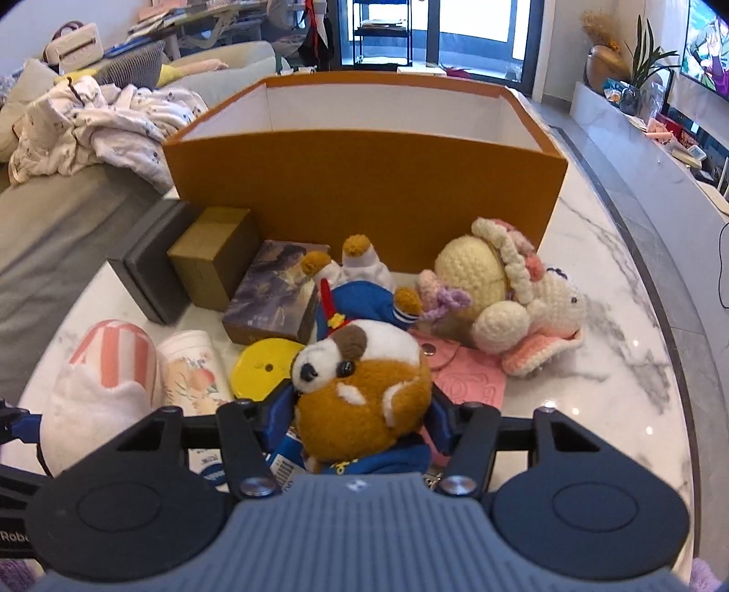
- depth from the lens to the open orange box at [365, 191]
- 0.222 m
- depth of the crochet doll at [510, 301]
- 0.182 m
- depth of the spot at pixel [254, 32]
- 1.720 m
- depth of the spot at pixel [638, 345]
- 0.219 m
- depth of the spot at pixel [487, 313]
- 0.183 m
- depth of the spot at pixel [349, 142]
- 0.195 m
